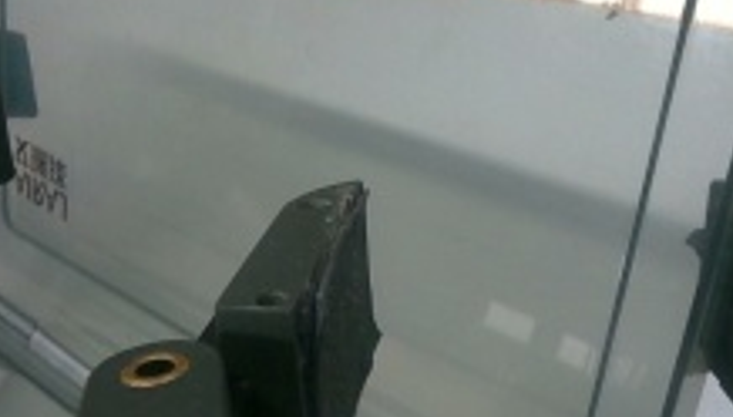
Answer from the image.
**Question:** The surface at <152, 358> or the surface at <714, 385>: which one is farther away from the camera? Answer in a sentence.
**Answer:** The surface at <714, 385> is the farther one.

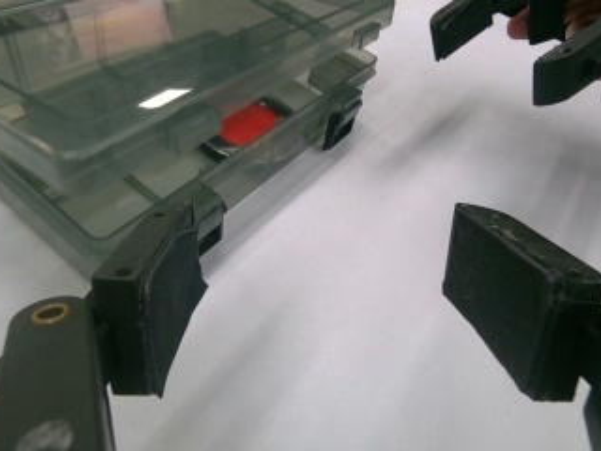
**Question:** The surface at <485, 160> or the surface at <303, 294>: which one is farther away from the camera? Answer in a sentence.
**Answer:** The surface at <485, 160> is the farther one.

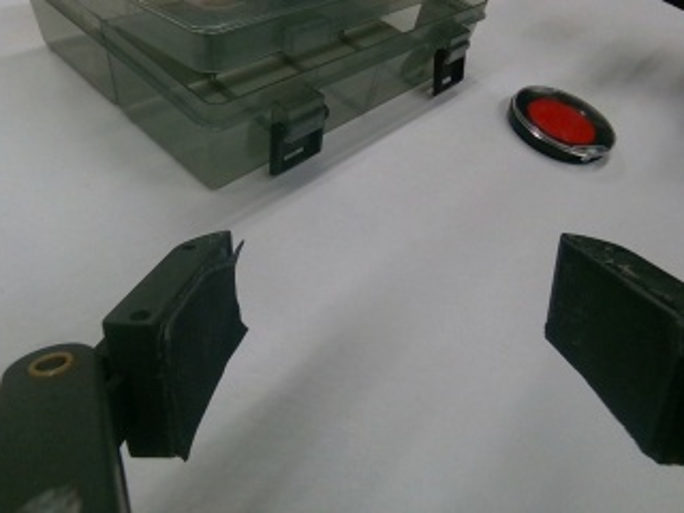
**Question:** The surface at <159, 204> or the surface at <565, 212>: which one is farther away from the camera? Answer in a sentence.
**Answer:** The surface at <565, 212> is the farther one.

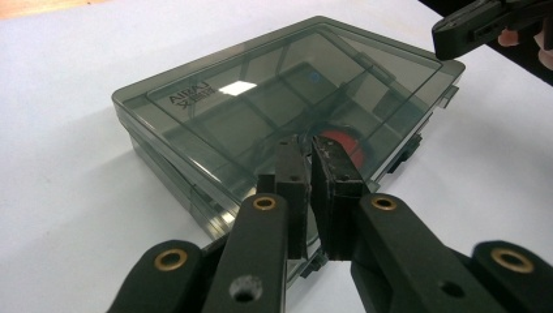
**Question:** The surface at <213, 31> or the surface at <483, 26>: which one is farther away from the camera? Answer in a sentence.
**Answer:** The surface at <213, 31> is the farther one.

